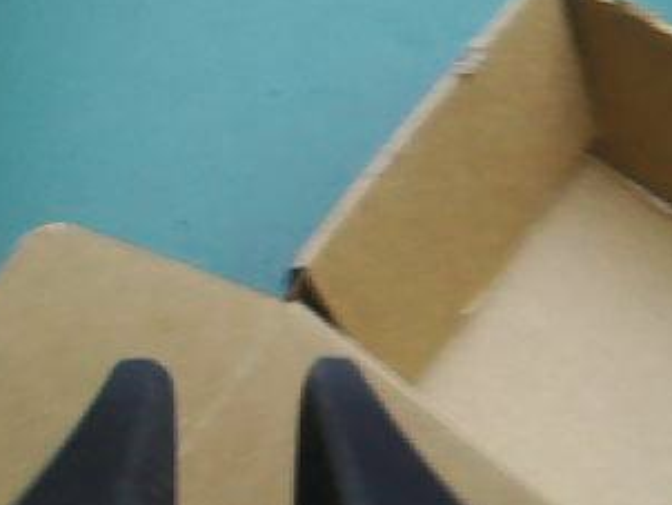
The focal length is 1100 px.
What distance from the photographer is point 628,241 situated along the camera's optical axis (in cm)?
53.3

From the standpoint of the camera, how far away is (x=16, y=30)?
0.537 meters

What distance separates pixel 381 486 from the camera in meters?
0.094

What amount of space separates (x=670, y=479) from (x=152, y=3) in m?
0.327

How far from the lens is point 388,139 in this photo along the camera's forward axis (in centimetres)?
54.0

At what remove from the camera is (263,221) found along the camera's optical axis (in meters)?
0.516

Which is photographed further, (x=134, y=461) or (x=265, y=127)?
(x=265, y=127)

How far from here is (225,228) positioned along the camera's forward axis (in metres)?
0.513

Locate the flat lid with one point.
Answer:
[25,337]

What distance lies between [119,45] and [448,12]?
17.1 cm

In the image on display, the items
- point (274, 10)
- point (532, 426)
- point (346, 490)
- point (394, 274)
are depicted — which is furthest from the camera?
point (274, 10)

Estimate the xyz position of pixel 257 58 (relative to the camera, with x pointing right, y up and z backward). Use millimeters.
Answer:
(-39, 97, -547)

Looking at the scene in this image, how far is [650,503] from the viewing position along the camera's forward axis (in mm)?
489

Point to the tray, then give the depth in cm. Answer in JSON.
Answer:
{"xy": [646, 381], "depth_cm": 50.9}

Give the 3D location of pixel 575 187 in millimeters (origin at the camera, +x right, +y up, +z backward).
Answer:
(113, 32, -540)

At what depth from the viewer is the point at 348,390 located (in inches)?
4.42

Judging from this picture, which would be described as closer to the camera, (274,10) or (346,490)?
(346,490)

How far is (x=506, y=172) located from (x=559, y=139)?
44 mm
